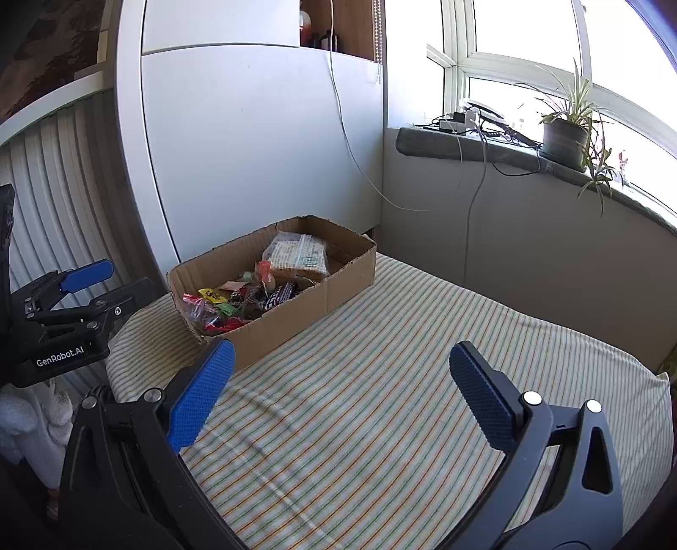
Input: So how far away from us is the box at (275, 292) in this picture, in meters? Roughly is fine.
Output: 0.30 m
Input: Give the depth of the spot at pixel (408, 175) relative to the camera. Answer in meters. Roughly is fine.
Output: 0.70 m
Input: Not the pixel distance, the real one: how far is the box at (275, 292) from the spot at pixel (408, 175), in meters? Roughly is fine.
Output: 0.56 m
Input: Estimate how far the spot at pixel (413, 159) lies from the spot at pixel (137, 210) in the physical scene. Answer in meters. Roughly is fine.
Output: 0.66 m
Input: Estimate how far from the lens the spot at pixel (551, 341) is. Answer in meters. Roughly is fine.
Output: 0.25 m
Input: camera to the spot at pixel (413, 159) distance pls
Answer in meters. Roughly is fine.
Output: 0.67 m
